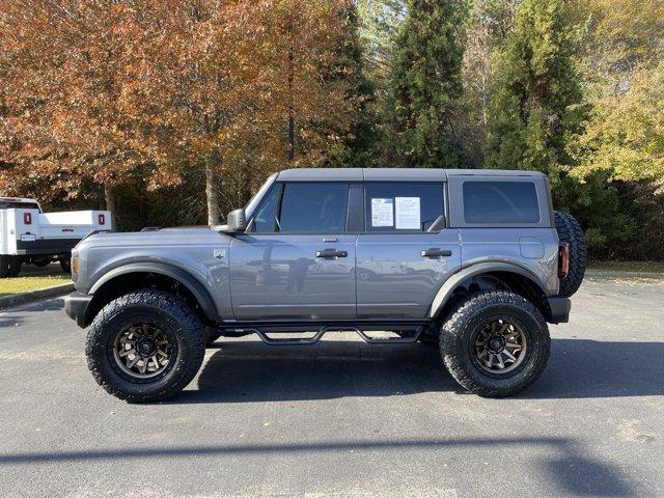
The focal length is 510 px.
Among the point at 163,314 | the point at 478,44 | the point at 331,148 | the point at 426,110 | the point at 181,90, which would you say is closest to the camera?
the point at 163,314

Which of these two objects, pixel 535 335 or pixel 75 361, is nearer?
pixel 535 335

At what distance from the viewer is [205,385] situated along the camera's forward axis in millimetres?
4930

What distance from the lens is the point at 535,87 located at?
16.3m

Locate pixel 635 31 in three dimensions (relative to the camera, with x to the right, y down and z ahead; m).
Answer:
(13.35, -9.56, 22.47)

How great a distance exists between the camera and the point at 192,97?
1071 centimetres

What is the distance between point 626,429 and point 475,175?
7.98 feet

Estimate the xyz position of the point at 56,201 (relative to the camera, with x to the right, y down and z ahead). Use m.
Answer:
(-10.47, -1.79, 19.41)

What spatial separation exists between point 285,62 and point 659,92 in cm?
902

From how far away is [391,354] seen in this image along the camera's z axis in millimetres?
6082

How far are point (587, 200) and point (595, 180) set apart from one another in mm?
686

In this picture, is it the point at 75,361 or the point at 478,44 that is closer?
the point at 75,361

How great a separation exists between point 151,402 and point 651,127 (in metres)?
12.9

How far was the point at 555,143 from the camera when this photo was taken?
16.1 m

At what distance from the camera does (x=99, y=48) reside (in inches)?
474

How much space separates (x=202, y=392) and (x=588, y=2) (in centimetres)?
2499

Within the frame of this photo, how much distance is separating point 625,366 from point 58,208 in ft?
65.0

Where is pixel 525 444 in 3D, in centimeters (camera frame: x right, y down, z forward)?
(137, 139, 362)

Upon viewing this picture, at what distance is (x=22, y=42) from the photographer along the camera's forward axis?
14.2 metres

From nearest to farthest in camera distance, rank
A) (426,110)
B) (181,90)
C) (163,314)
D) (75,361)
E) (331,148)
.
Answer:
(163,314) → (75,361) → (181,90) → (331,148) → (426,110)

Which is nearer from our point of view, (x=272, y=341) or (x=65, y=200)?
(x=272, y=341)

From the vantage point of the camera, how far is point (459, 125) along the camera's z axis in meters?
18.5

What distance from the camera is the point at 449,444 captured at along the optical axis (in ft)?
11.9
